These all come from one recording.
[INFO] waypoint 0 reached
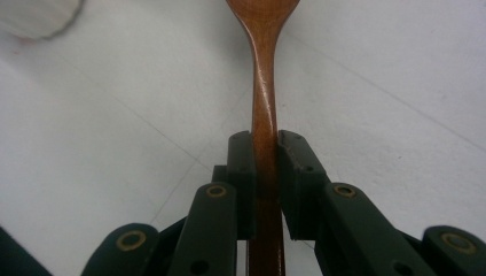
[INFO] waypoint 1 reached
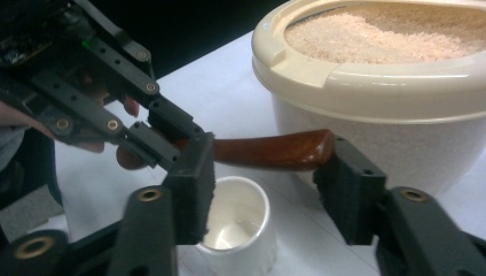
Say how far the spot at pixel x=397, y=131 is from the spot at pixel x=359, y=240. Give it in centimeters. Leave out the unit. 9.4
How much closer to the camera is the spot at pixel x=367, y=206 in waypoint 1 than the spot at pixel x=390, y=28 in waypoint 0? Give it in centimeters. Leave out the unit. 6.6
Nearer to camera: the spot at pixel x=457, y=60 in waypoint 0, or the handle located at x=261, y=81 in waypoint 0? handle located at x=261, y=81 in waypoint 0
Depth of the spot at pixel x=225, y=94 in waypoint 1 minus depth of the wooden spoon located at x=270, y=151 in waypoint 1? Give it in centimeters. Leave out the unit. 33.4
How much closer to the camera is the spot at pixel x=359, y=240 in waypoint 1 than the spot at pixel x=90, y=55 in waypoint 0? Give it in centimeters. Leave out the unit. 8.6
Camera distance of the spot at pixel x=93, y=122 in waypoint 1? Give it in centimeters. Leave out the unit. 13.0
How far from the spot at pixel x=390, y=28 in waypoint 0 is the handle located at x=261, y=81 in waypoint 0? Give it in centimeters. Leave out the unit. 9.4
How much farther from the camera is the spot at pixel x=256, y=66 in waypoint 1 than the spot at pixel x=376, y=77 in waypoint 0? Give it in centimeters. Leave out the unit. 5.0
